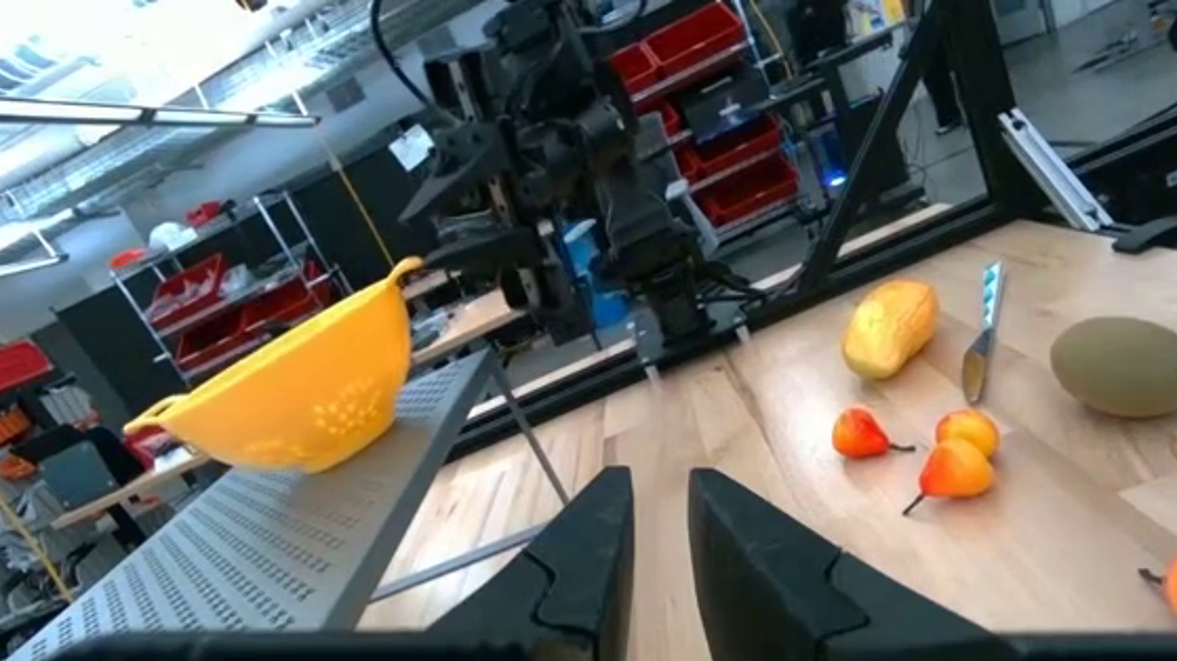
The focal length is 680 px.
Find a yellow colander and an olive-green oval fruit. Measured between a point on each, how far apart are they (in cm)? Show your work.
Yellow colander: at (293, 409), depth ≈ 34.4 cm
Olive-green oval fruit: at (1127, 365), depth ≈ 34.7 cm
Difference in the image plane ≈ 42.7 cm
Depth difference = 34.7 - 34.4 = 0.3 cm
Straight-line distance = √(difference in the image plane² + depth difference²) = √(42.7² + 0.3²) = 42.7 cm
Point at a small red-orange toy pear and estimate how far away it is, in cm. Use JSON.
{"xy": [860, 441], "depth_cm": 43.8}
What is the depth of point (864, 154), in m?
0.690
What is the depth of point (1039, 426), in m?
0.395
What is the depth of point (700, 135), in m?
4.422
